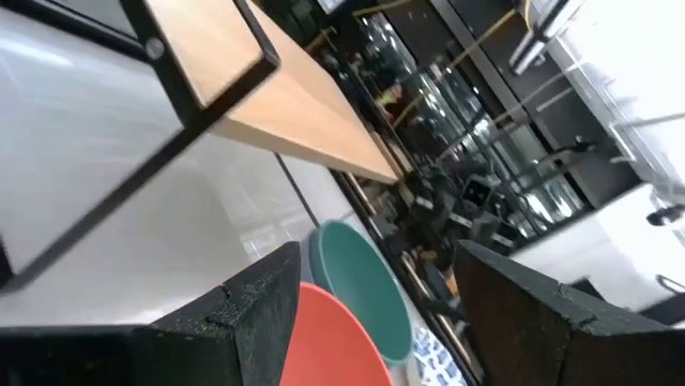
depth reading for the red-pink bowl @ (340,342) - 26.0 cm
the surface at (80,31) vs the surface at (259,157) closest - the surface at (80,31)
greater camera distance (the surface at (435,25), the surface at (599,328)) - the surface at (435,25)
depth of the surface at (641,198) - 304.0 cm
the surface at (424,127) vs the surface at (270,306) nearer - the surface at (270,306)
